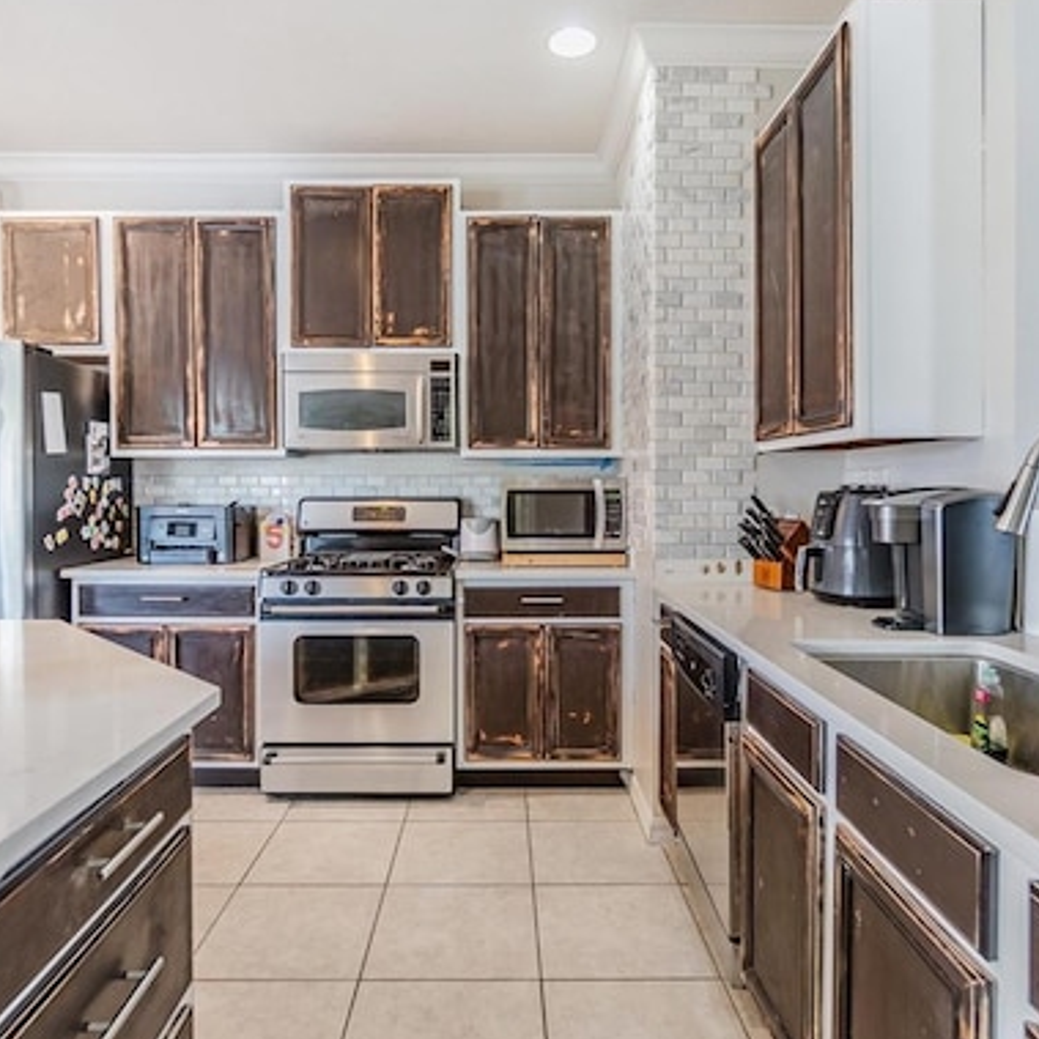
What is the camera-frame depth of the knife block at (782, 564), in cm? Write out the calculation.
Opposite edges: (790, 518), (768, 591)
Physical size parallel to the image plane: about 25.7 cm
Size in the image = sqrt((790 - 768)^2 + (591 - 518)^2) = 76 px
Focal length: about 800 px
Distance from the camera = focal length * physical size / size in the image = 800 * 25.7 / 76 = 270.5 cm
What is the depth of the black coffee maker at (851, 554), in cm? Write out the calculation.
Opposite edges: (845, 484), (845, 605)
Physical size parallel to the image plane: about 34.4 cm
Size in the image = 605 - 484 = 121 px
Distance from the camera = focal length * physical size / size in the image = 800 * 34.4 / 121 = 227.4 cm
